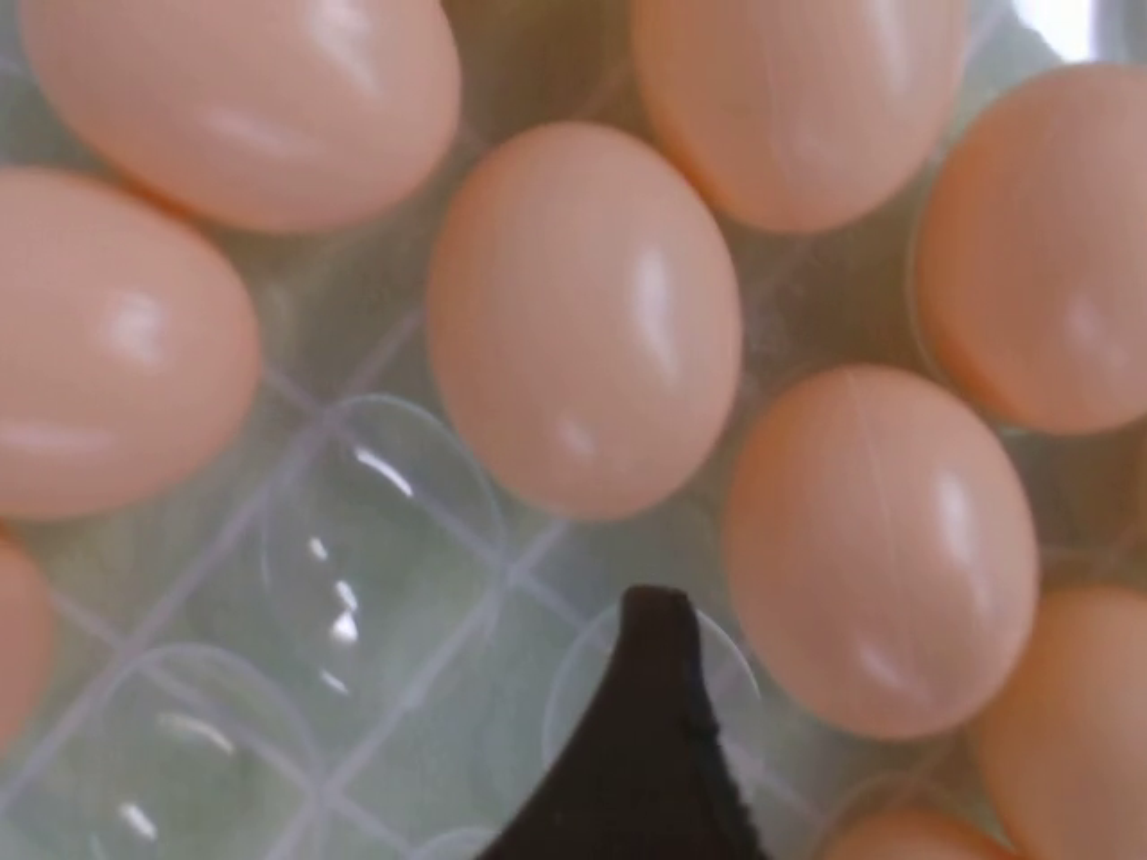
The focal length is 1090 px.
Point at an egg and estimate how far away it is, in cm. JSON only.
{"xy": [583, 305], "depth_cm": 14.3}
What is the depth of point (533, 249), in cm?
14.4
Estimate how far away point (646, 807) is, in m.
0.075
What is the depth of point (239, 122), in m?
0.137
